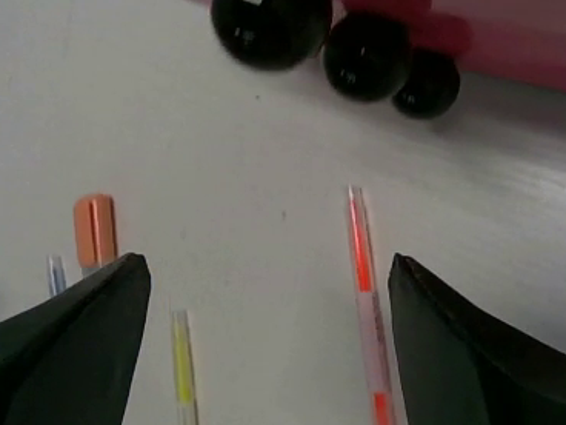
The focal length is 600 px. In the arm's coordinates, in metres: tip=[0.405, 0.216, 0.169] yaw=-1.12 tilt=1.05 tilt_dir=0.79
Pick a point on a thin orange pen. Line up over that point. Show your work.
Thin orange pen: pixel (366, 297)
Where the gripper would land: (445, 260)
Gap right in the image ≈ -0.038 m
Gap up in the image ≈ -0.019 m
Image right, in the arm's axes = (cos(yaw), sin(yaw)) = (cos(-1.12), sin(-1.12)) = (0.436, -0.900)
Image up, in the arm's axes = (-sin(yaw), cos(yaw)) = (0.900, 0.436)
Move = gap right × image right + gap up × image up = -0.038 × (0.436, -0.900) + (-0.019) × (0.900, 0.436) = (-0.034, 0.026) m
Target = tip + move = (0.405, 0.216) + (-0.034, 0.026) = (0.371, 0.242) m
Length of the move = √((-0.034)² + 0.026²) = 0.043 m
Lined up before the move (within 0.02 m)? 0.043 ≥ 0.02, so no
